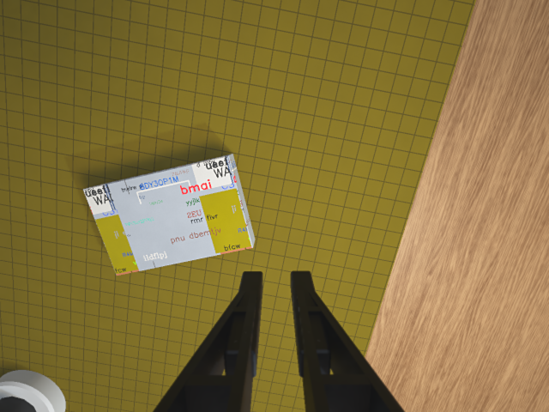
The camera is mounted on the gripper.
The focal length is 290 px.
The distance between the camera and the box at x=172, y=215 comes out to 0.277 m.
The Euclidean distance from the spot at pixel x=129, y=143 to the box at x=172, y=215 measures 0.084 m.
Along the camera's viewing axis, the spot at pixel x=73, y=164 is 0.292 m out.
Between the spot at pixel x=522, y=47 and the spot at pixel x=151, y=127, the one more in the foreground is the spot at pixel x=151, y=127.
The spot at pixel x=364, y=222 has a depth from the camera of 0.299 m.
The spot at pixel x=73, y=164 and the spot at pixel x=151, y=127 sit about 0.091 m from each other.
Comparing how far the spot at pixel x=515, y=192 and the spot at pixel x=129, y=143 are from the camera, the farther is the spot at pixel x=515, y=192.
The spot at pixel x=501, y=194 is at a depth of 1.026 m.
